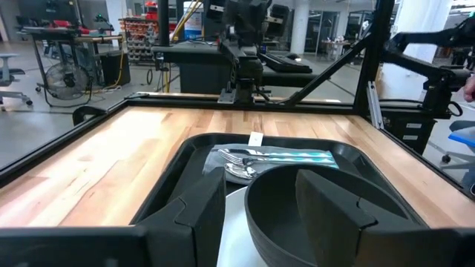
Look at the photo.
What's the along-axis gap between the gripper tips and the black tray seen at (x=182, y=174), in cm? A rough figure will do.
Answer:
29 cm.
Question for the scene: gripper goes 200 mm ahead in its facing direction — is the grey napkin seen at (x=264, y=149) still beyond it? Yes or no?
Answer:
Yes.
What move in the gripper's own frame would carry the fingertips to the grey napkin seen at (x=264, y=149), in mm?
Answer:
39 mm right; 136 mm down; 352 mm forward.
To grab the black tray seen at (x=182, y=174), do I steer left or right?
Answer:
Left.
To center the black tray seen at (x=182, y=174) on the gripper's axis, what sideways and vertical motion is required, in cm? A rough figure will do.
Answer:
12 cm left; 16 cm down.
